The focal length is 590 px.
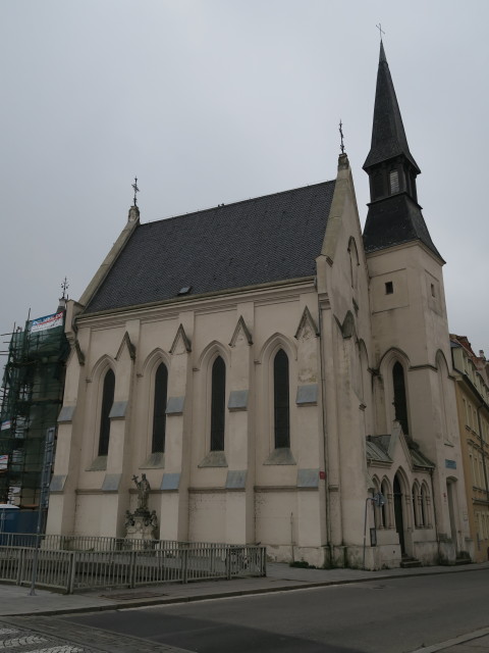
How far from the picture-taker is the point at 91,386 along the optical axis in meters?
28.2

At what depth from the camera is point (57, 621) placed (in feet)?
31.5

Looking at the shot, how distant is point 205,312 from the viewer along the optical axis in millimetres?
26406

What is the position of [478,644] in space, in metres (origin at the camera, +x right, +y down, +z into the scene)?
(2.95, 4.00, 7.43)

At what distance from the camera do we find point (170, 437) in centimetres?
2447

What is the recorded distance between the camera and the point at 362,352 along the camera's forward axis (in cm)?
2806

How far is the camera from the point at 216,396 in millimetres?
25484

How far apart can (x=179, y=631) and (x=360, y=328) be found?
20.9m

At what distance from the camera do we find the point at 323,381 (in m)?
22.7

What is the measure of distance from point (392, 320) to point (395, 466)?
8451 millimetres

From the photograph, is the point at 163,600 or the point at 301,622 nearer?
the point at 301,622

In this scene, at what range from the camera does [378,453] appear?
77.3 feet

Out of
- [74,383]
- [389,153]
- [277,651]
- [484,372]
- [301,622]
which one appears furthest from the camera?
[484,372]

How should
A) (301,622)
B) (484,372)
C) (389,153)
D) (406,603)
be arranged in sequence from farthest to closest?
1. (484,372)
2. (389,153)
3. (406,603)
4. (301,622)

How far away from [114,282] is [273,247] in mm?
9246

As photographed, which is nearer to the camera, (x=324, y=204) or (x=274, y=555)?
(x=274, y=555)

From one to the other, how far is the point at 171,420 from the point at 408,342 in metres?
12.2

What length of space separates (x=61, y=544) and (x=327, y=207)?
19.0 meters

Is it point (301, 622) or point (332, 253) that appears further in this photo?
point (332, 253)

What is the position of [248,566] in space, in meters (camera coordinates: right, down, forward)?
(0.10, 6.75, 16.56)

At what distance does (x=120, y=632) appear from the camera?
873cm

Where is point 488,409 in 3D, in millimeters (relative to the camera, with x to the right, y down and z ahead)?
(16639, 5662, 40156)

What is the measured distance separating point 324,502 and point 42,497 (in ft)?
32.0
